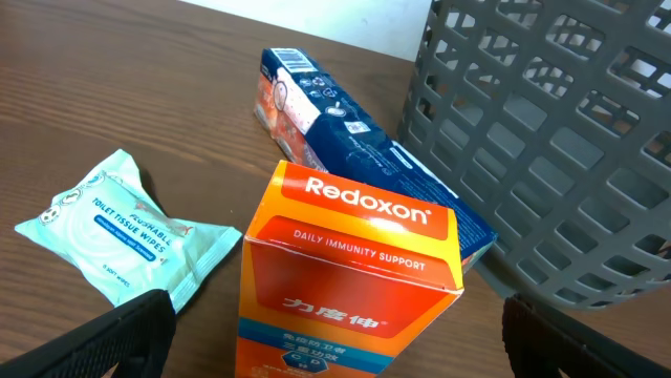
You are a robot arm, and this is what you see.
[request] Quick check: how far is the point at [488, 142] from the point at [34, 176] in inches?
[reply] 13.4 inches.
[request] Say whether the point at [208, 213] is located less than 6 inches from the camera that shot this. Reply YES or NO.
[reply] NO.
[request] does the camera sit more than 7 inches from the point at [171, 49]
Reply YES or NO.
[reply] YES.
